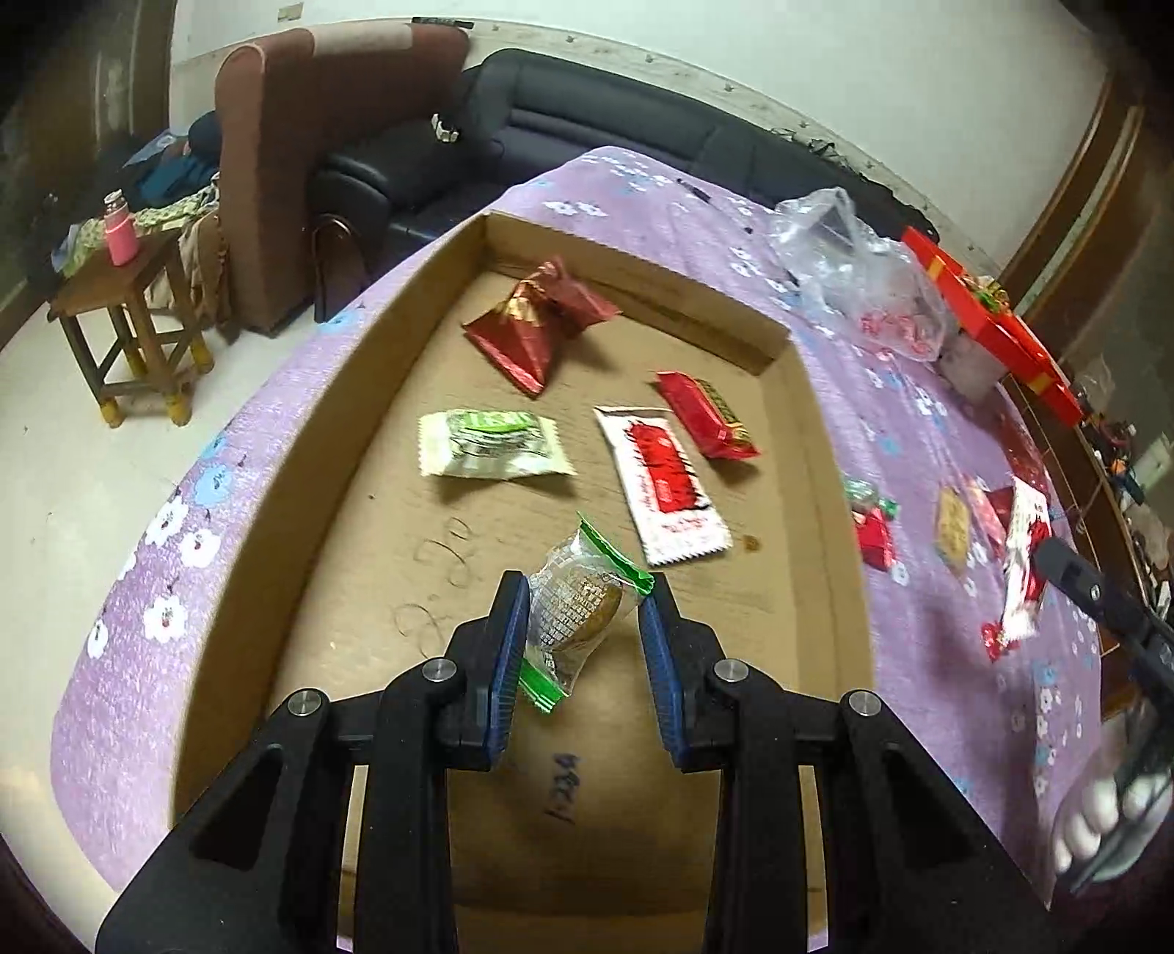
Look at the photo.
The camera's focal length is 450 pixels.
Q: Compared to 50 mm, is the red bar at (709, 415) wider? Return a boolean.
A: false
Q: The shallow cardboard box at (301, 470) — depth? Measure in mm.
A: ~118 mm
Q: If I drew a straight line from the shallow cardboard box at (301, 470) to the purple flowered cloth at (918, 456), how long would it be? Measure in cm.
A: ~41.2 cm
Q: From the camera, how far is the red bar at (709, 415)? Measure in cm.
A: ~20.8 cm
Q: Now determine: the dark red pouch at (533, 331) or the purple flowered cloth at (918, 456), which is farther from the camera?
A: the purple flowered cloth
